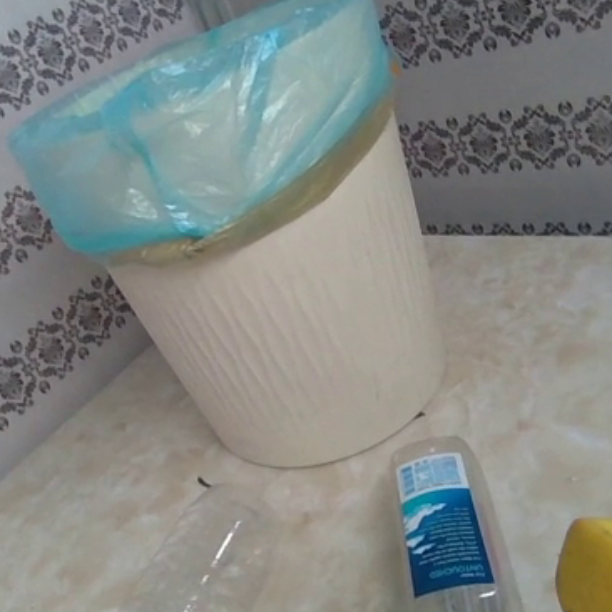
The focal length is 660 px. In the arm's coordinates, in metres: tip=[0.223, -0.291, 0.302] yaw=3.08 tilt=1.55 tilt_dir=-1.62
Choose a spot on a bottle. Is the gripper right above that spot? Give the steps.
Bottle: at (465, 607)
Where the gripper would land: below the picture
Error right in the picture ≈ 0.033 m
Error up in the picture ≈ 0.149 m
Picture right, in the arm's axes = (cos(yaw), sin(yaw)) = (cos(3.08), sin(3.08)) = (-0.998, 0.062)
Picture up, in the arm's axes = (-sin(yaw), cos(yaw)) = (-0.062, -0.998)
Move = error right × picture right + error up × picture up = 0.033 × (-0.998, 0.062) + 0.149 × (-0.062, -0.998) = (-0.042, -0.147) m
Goal = tip + move = (0.223, -0.291) + (-0.042, -0.147) = (0.181, -0.438) m
Length of the move = √((-0.042)² + (-0.147)²) = 0.153 m
Lined up (within 0.02 m)? 0.153 ≥ 0.02, so no
